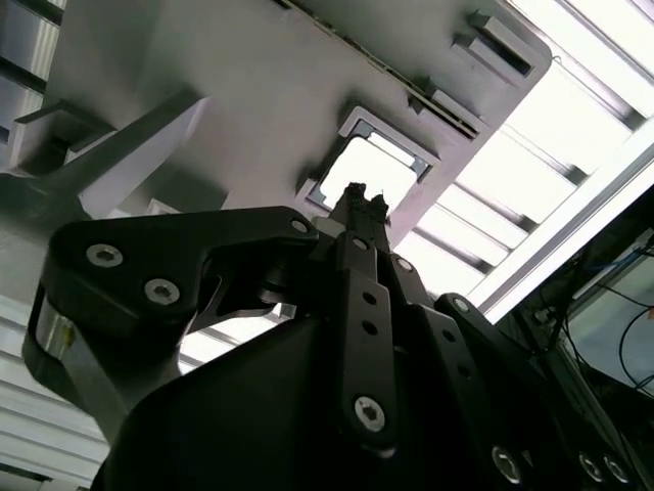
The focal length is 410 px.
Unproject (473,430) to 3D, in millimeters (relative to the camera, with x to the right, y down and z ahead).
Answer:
(25, 32, 68)

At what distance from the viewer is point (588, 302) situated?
1.161m

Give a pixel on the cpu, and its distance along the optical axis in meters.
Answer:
(374, 166), 0.221 meters

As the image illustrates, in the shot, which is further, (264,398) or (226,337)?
(226,337)

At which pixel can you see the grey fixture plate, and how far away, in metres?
(255, 92), 0.215 metres

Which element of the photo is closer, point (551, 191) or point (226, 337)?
point (551, 191)

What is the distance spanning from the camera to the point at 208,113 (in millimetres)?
221

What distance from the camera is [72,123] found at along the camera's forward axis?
21.8 centimetres

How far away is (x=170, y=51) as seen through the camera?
0.206m

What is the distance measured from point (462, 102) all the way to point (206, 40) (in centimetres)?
13.6

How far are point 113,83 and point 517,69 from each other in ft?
0.668

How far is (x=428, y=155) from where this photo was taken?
0.722 feet

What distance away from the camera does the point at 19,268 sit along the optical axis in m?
0.105

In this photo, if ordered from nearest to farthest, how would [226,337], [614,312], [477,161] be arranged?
[477,161] → [226,337] → [614,312]

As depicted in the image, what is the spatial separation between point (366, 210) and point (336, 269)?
56 mm

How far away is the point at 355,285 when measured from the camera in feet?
0.312

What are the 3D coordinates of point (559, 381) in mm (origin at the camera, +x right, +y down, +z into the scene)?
(585, 343, 1002)

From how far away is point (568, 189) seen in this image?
0.248 metres

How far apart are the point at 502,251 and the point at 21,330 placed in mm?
372
